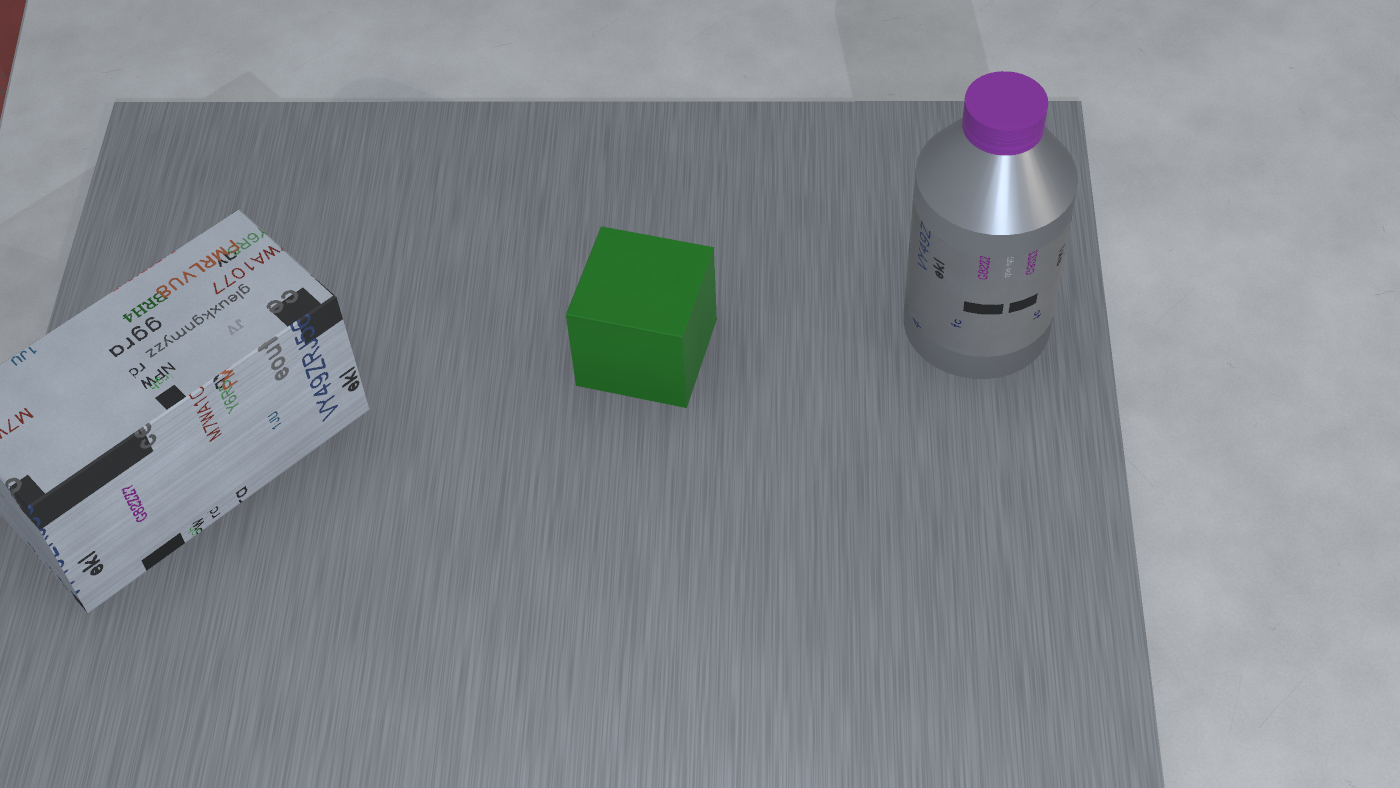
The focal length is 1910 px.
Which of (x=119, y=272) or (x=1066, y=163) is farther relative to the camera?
(x=119, y=272)

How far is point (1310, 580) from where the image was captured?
71.8 centimetres

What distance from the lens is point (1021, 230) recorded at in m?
0.704

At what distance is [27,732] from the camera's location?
2.280 ft

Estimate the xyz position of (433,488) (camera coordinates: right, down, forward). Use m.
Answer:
(-0.105, 0.037, 0.753)

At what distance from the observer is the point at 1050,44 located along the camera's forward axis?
89.2 centimetres

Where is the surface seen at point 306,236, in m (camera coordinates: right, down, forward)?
(-0.171, -0.069, 0.833)

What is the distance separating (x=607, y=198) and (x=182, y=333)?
21.1cm

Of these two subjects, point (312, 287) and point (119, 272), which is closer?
point (312, 287)

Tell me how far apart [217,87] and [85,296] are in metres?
0.132

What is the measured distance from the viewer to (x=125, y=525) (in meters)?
0.708

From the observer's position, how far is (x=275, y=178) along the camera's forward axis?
2.803ft

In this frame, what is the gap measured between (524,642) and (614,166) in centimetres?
24.1

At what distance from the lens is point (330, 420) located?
2.496ft

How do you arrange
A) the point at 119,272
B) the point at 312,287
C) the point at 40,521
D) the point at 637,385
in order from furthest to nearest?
the point at 119,272, the point at 637,385, the point at 312,287, the point at 40,521

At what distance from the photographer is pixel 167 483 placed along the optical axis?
0.711 meters

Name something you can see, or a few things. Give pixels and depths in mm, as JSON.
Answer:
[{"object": "bottle", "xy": [989, 232], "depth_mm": 704}]

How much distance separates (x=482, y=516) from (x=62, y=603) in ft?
0.531
